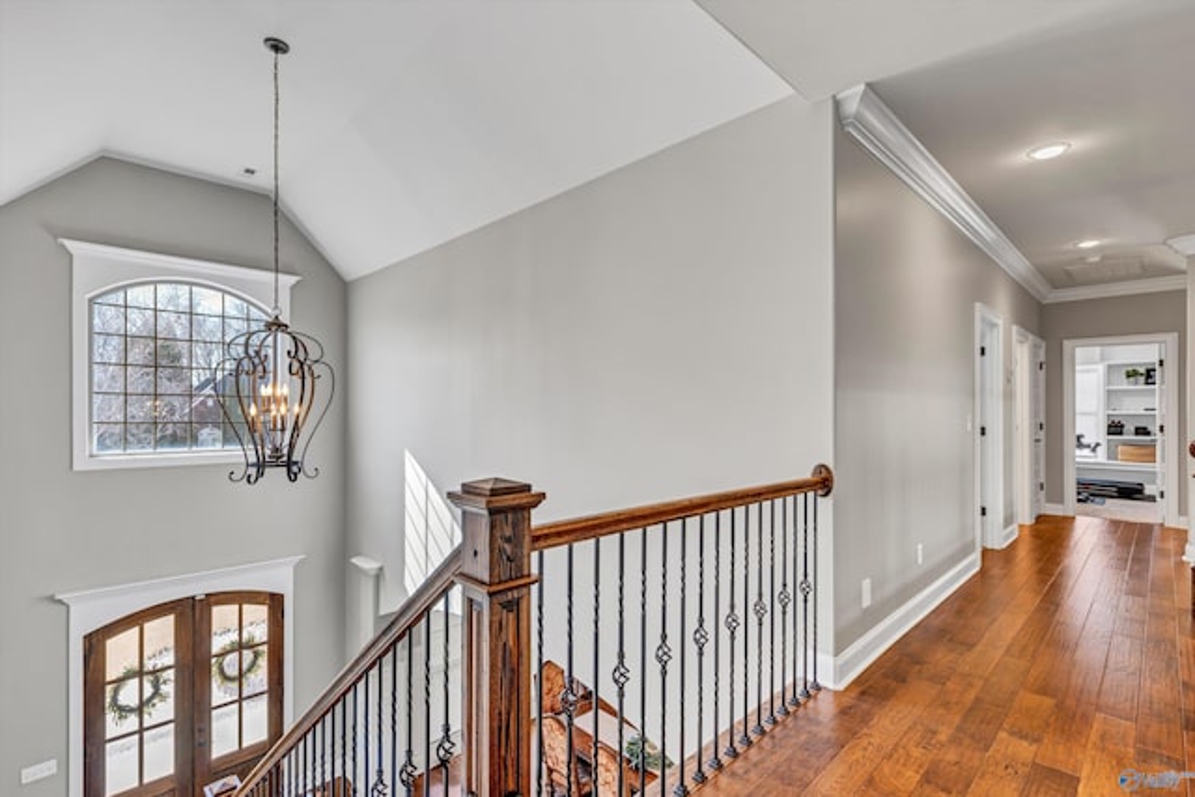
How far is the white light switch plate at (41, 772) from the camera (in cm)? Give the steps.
Endpoints: (19, 778), (58, 766)
Physical span ≈ 31.6 cm
Apparent span = √((58 − 19)² + (778 − 766)²) = 41 px
Focal length ≈ 590 px
Distance from the camera = focal length × physical span ÷ apparent span = 590 × 31.6 ÷ 41 = 454.7 cm
